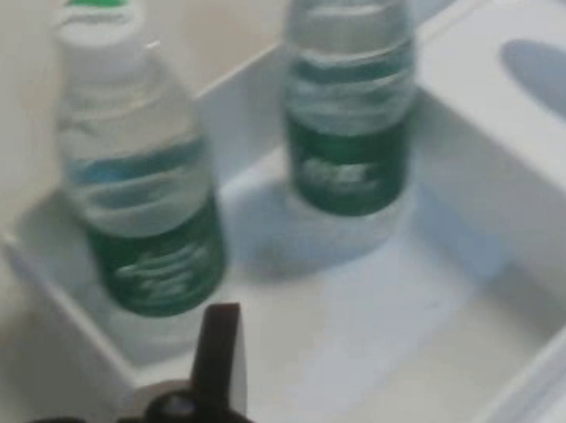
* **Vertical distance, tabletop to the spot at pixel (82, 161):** 135mm
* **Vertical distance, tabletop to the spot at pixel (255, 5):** 0mm
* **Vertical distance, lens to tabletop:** 409mm
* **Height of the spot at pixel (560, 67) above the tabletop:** 64mm
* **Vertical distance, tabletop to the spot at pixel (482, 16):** 75mm
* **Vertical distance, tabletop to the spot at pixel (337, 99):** 115mm
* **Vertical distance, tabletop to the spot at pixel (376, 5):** 155mm
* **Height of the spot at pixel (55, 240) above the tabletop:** 53mm
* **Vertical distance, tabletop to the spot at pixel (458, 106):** 77mm
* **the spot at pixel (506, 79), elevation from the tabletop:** 75mm
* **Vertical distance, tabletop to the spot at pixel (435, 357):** 0mm
